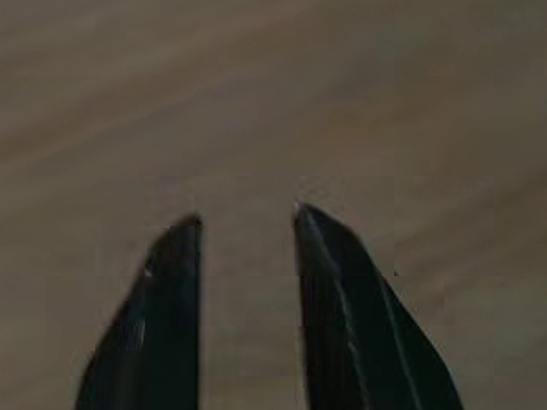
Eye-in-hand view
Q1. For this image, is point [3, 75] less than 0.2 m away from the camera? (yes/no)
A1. No

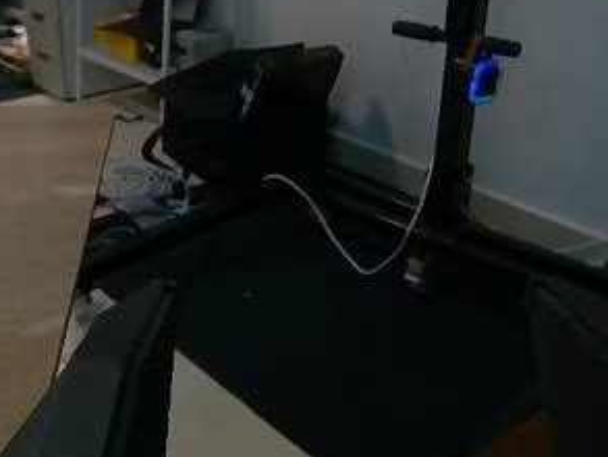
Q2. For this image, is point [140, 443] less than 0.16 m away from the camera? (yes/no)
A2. Yes

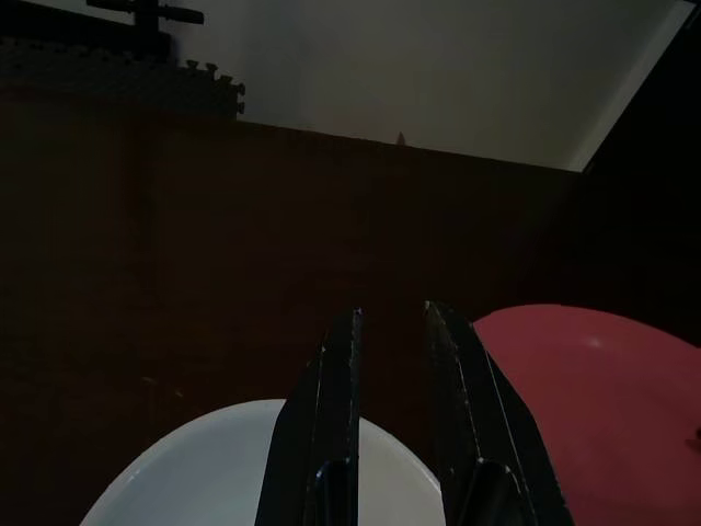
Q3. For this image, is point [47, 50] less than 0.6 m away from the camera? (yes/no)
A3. No

